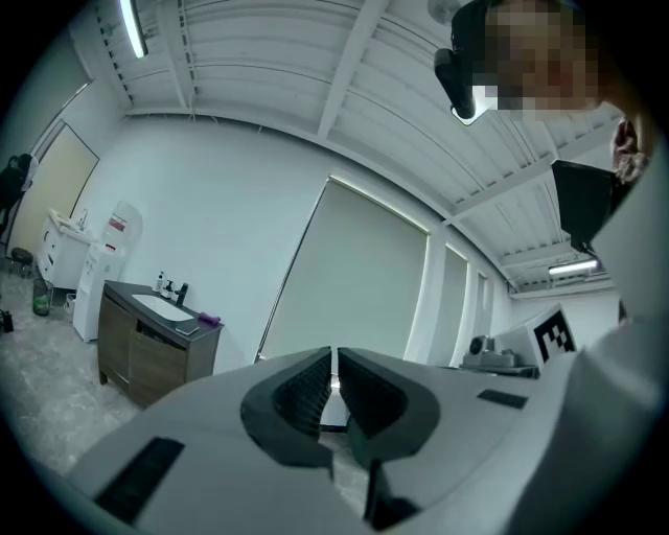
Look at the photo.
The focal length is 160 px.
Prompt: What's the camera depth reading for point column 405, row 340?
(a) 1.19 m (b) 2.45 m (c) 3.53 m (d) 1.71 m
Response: (d)

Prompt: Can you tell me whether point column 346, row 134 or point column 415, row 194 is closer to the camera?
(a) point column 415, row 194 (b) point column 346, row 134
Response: (b)

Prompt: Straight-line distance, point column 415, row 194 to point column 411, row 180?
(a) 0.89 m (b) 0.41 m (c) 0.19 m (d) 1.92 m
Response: (c)

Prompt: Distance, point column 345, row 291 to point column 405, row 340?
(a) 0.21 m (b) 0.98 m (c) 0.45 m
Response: (b)

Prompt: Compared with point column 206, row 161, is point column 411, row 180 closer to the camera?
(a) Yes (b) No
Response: (b)

